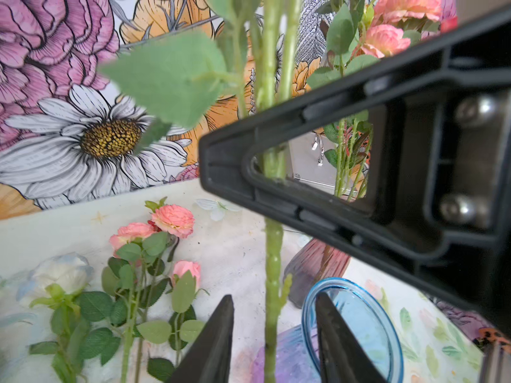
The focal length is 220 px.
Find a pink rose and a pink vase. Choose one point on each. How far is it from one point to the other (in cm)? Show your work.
Pink rose: at (174, 218), depth ≈ 39.8 cm
Pink vase: at (319, 262), depth ≈ 38.7 cm
Difference across the image ≈ 27.6 cm
Depth difference = 39.8 − 38.7 = 1.1 cm
Total distance = √(difference across the image² + depth difference²) = √(27.6² + 1.1²) = 27.6 cm
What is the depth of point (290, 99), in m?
0.063
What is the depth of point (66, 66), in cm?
33.6
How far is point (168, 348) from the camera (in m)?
0.331
